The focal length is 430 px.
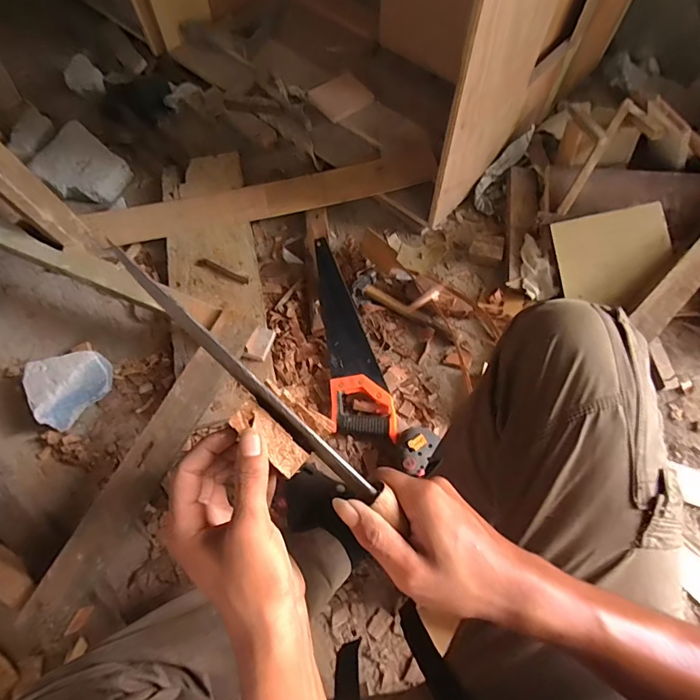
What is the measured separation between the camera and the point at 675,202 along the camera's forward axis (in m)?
0.86

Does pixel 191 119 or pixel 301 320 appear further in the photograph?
pixel 191 119

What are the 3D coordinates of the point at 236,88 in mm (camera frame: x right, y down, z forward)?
(-286, -659, 1086)

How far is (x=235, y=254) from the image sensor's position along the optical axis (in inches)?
36.56

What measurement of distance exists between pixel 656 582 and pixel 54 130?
4.726 feet

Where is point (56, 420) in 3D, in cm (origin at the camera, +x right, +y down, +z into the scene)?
(-53.7, 12.9, 78.6)

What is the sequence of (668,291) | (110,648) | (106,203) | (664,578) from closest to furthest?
(664,578)
(110,648)
(668,291)
(106,203)

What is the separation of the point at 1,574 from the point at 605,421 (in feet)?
2.56

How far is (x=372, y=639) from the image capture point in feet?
2.21

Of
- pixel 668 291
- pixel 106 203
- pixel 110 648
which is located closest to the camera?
pixel 110 648

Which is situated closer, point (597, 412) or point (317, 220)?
point (597, 412)

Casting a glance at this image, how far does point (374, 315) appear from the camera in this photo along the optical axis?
2.945 feet

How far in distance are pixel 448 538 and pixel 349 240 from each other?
2.595 ft

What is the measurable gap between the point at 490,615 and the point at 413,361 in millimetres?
608

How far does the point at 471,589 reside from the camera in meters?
0.27

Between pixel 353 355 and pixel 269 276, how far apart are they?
27.7 cm

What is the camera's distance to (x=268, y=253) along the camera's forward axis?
97.5 cm

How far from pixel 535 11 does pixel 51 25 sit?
4.510 feet

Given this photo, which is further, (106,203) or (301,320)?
(106,203)

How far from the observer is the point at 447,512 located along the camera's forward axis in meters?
0.29

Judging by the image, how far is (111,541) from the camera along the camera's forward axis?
0.64 meters

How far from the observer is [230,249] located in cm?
93.4

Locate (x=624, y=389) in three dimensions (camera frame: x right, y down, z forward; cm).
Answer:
(23.8, 3.4, 37.3)
